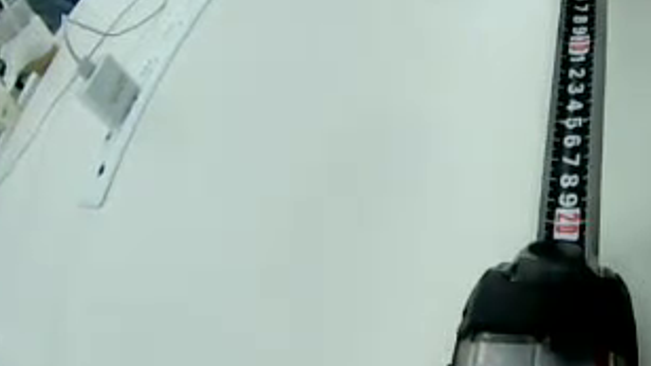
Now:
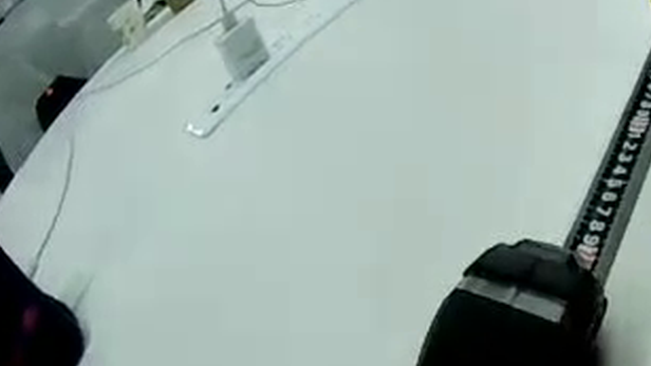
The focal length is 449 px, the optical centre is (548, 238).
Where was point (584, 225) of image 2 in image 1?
[554, 183]
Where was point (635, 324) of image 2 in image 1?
[641, 281]
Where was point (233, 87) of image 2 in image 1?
[113, 137]
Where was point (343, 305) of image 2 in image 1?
[309, 356]
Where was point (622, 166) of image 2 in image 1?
[575, 99]
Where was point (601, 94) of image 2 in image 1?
[520, 16]
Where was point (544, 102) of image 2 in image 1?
[457, 42]
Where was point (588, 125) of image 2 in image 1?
[517, 57]
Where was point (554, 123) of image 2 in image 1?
[477, 64]
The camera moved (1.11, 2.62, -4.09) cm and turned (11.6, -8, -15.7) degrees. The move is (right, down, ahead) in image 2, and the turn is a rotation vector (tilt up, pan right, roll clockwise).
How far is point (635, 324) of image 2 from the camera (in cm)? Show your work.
In image 1: (641, 281)
Lens distortion: small
Corrected for the turn = (641, 281) rotated by (-11.6, 8, 15.7) degrees = (685, 414)
Parallax in y = 414 - 324 = 90 px
Pixels from centre = 414 - 238 = 176 px
Depth = (focal length · move down - pixels from centre · move ahead) / parallax = (449 · 2.62 - 176 · (-4.09)) / 90 = (1176.38 - (-719.84)) / 90 = 1896.22 / 90 = 21.1 cm
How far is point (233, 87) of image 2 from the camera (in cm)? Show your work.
In image 1: (113, 137)
Lens distortion: too large to triangulate
Depth ≈ 35.5 cm
